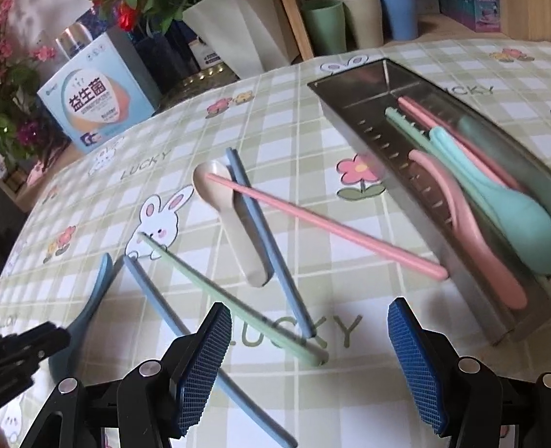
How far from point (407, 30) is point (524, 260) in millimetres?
495

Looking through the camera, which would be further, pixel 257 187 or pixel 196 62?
pixel 196 62

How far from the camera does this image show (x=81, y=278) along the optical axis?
29.0cm

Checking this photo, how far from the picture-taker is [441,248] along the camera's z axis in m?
0.145

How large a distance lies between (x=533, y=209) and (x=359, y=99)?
0.220 m

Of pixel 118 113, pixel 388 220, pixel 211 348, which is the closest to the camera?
pixel 211 348

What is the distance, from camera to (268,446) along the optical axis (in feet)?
0.431

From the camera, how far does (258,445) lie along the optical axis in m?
0.133

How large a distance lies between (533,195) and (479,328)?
0.097 metres

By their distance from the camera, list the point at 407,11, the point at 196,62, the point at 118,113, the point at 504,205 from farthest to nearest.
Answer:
the point at 196,62 > the point at 118,113 > the point at 407,11 > the point at 504,205

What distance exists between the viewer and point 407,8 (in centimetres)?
39.6

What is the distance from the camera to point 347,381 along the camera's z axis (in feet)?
0.463

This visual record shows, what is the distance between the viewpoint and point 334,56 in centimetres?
41.5

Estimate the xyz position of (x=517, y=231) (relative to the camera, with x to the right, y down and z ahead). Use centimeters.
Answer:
(13.8, 0.3, 13.2)

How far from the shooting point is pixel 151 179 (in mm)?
357

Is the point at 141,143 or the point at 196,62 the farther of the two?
the point at 196,62

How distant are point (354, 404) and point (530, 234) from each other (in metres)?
0.137

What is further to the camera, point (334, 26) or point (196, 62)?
point (196, 62)

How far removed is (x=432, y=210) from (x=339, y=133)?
0.160 m

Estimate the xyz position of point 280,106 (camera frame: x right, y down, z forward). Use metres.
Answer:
(0.004, -0.145, 0.354)

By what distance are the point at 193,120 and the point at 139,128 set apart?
0.541ft

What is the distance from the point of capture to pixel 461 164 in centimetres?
19.2

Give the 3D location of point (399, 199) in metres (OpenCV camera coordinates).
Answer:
(0.081, -0.016, 0.187)
